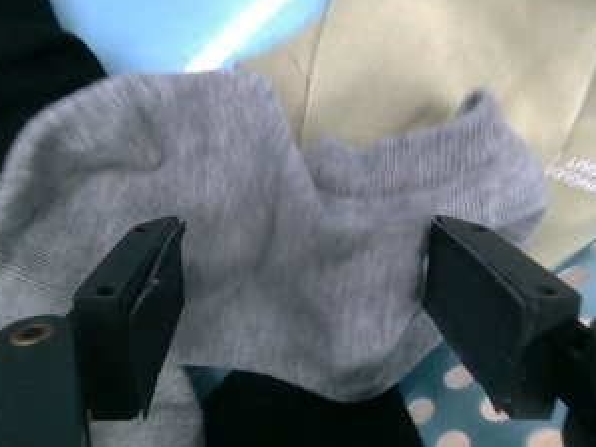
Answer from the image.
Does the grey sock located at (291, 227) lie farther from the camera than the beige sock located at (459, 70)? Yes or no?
no
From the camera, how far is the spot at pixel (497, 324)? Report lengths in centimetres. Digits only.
7.4
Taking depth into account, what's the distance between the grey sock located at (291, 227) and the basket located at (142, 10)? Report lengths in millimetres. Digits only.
75
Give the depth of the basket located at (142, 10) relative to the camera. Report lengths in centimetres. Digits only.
11.5
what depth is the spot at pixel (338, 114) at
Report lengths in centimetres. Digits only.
12.3
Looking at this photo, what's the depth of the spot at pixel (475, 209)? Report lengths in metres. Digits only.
0.099
